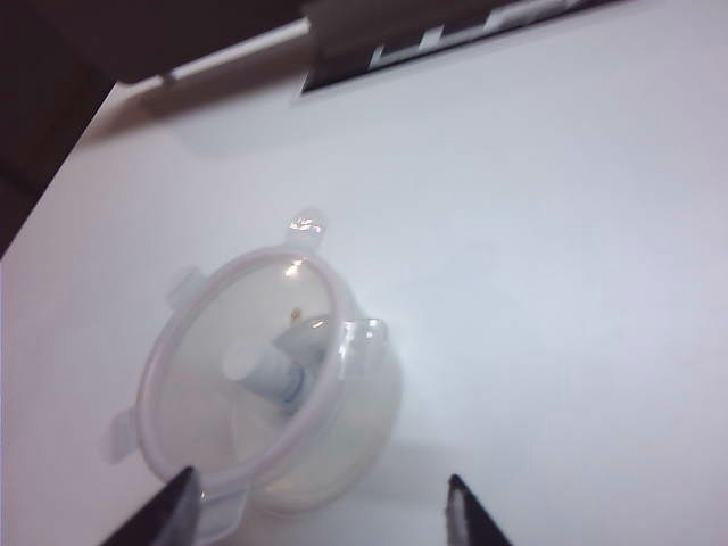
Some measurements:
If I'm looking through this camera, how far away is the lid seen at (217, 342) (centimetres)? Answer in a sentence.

The z-distance from the camera to the lid seen at (217, 342) is 36 centimetres.

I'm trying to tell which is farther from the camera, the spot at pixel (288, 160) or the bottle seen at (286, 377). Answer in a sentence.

Of the two, the spot at pixel (288, 160) and the bottle seen at (286, 377), the farther is the spot at pixel (288, 160).

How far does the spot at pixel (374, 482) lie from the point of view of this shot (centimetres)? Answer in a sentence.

Relative to the camera, the spot at pixel (374, 482) sits at a depth of 32 centimetres.

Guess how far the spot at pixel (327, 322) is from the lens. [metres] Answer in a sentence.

From the viewpoint of this photo, the spot at pixel (327, 322) is 0.32 metres away.

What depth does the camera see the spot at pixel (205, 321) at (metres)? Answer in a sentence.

The distance between the lens and the spot at pixel (205, 321) is 0.36 metres.

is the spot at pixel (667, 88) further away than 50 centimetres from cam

Nope.

